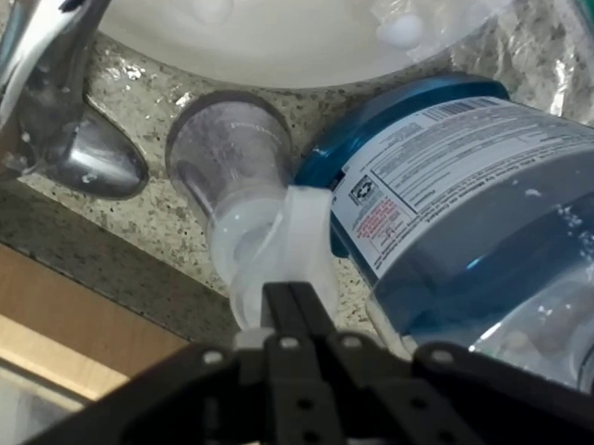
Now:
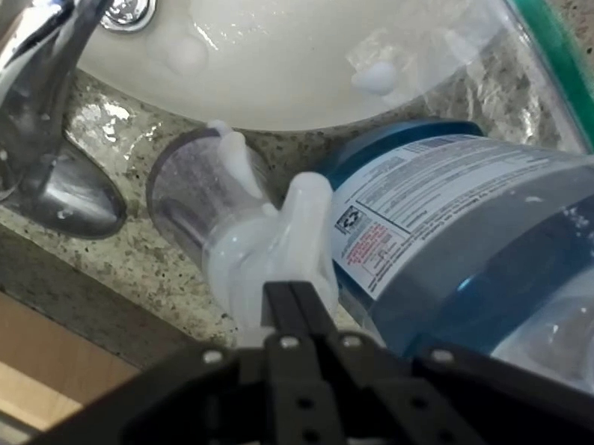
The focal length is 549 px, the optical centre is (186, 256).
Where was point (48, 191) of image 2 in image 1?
[72, 156]
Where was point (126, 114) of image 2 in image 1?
[145, 76]
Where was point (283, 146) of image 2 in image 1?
[302, 105]
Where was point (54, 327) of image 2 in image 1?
[82, 291]
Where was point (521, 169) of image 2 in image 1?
[532, 150]
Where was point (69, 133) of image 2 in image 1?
[90, 98]
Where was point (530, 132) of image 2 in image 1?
[562, 84]
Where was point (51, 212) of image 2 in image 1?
[76, 176]
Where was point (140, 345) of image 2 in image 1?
[162, 303]
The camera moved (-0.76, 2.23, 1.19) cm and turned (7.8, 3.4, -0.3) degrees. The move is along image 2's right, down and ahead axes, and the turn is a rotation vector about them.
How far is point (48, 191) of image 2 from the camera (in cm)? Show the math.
Same point in image 1: (72, 156)
Lens distortion: small
Corrected for the turn = (72, 156) rotated by (-7.8, -3.4, 0.3) degrees = (40, 230)
Shift in y = 230 - 191 = 39 px
Pixels from centre = 230 - 256 = -26 px
Depth = (focal length * move down - pixels from centre * move ahead) / shift = (549 * 2.23 - (-26) * 1.19) / 39 = (1224.27 - (-30.94)) / 39 = 1255.21 / 39 = 32.2 cm
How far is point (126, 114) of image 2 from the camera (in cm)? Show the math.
Same point in image 1: (145, 76)
Lens distortion: small
Corrected for the turn = (145, 76) rotated by (-7.8, -3.4, 0.3) degrees = (115, 155)
Shift in y = 155 - 114 = 41 px
Pixels from centre = 155 - 256 = -101 px
Depth = (focal length * move down - pixels from centre * move ahead) / shift = (549 * 2.23 - (-101) * 1.19) / 41 = (1224.27 - (-120.19)) / 41 = 1344.46 / 41 = 32.8 cm
